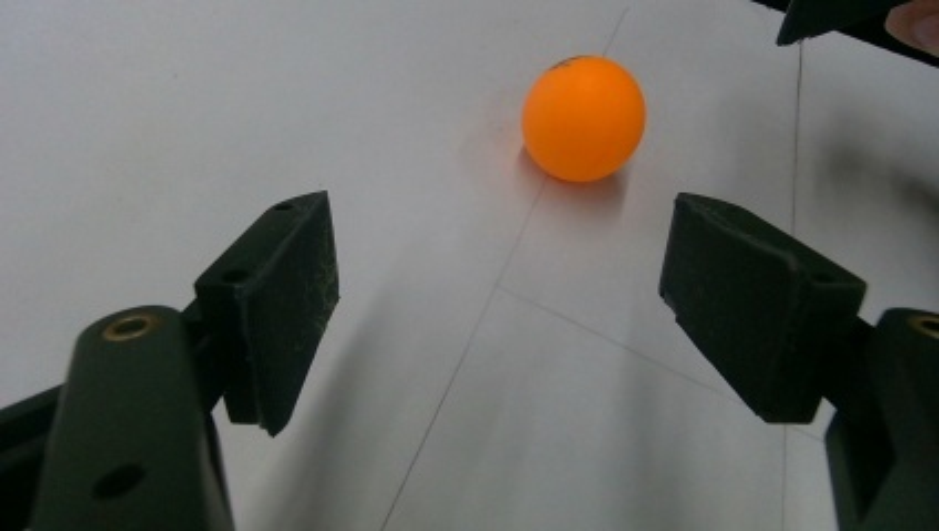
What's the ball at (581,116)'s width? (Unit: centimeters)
3.9
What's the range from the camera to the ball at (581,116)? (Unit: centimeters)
14.5
